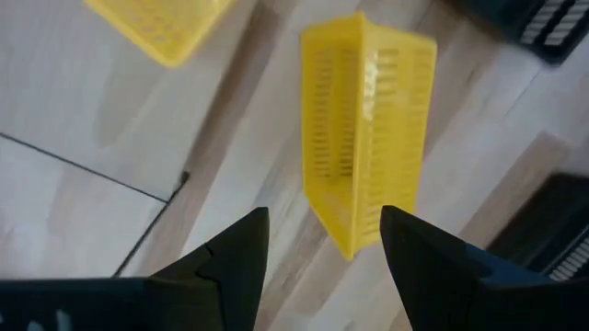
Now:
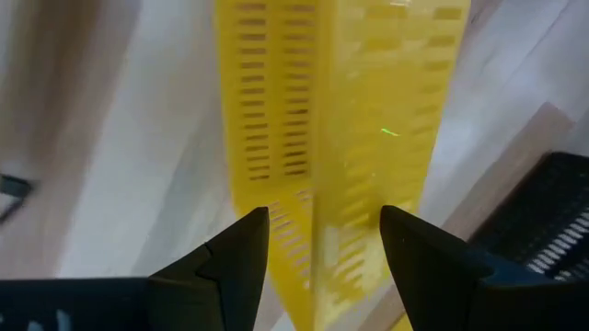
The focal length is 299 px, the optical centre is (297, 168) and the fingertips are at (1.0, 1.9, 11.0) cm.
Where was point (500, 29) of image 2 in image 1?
[494, 80]
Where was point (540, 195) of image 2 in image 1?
[549, 207]
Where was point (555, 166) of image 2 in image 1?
[560, 185]
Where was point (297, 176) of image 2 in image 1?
[347, 176]
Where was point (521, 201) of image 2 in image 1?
[533, 212]
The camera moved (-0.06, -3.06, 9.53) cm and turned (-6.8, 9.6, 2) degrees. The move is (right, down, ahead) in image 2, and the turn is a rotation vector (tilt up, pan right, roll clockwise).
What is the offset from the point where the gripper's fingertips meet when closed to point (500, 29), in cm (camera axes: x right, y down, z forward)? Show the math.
Same point in image 1: (494, 80)
Lens distortion: small
Without the rotation = (494, 80) rotated by (6.8, -9.6, -2) degrees = (432, 44)
Disparity in x = 432 − 500 = -68 px
Pixels from centre = 432 − 297 = 135 px
Depth = (focal length × move right − pixels from centre × move ahead) / disparity = (299 × (-0.06) − 135 × 9.53) / (-68) = (-17.94 − 1286.55) / (-68) = -1304.49 / (-68) = 19.2 cm
Right of the camera ≈ 13.2 cm
Down from the camera ≈ -9.1 cm
Offset = (right, down, depth) − fingertips = (13.2, -9.1, 19.2) − (1.0, 1.9, 11.0) = (12.2, -11.0, 8.2) cm
Would the fingertips close on that exact spot? no
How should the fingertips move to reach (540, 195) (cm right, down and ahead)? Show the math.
Same point in image 1: (549, 207)
Lens distortion: small
Without the rotation = (549, 207) rotated by (6.8, -9.6, -2) degrees = (473, 162)
Disparity in x = 473 − 540 = -67 px
Pixels from centre = 473 − 297 = 176 px
Depth = (focal length × move right − pixels from centre × move ahead) / disparity = (299 × (-0.06) − 176 × 9.53) / (-67) = (-17.94 − 1677.28) / (-67) = -1695.22 / (-67) = 25.3 cm
Right of the camera ≈ 20.9 cm
Down from the camera ≈ 2.3 cm
Offset = (right, down, depth) − fingertips = (20.9, 2.3, 25.3) − (1.0, 1.9, 11.0) = (19.9, 0.4, 14.3) cm
Would the fingertips close on that exact spot? no
